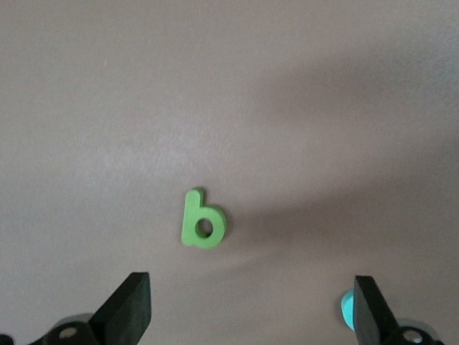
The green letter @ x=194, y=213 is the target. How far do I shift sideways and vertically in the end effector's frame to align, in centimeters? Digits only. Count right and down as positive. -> (-3.6, -2.6)
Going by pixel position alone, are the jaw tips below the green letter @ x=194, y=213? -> yes
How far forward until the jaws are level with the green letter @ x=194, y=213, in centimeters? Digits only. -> 4.8
